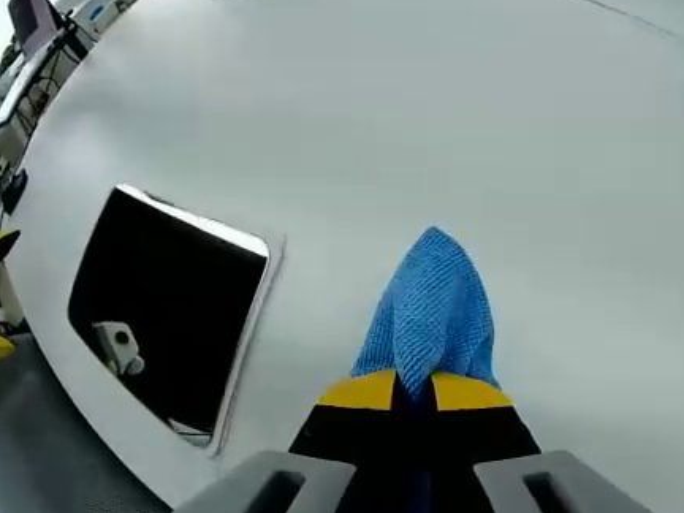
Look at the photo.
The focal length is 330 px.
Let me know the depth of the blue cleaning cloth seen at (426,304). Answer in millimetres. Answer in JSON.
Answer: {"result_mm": 103}
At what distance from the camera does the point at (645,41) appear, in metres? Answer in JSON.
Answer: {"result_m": 0.201}
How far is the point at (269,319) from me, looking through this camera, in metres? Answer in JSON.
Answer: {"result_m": 0.204}
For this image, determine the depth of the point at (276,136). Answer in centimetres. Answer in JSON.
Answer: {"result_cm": 24.6}
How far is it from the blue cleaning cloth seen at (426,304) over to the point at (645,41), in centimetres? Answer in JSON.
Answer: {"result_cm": 42.4}
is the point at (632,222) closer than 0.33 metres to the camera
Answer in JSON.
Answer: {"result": true}
